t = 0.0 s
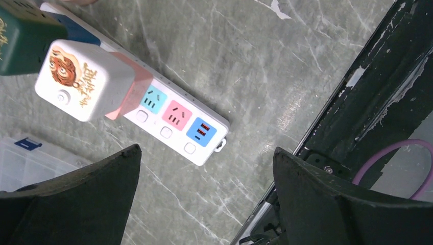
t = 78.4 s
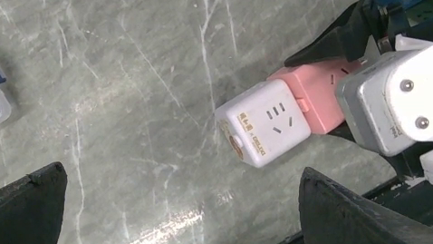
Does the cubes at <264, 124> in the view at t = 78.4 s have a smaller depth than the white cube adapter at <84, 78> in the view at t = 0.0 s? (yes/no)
No
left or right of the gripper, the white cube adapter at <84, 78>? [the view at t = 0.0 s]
Left
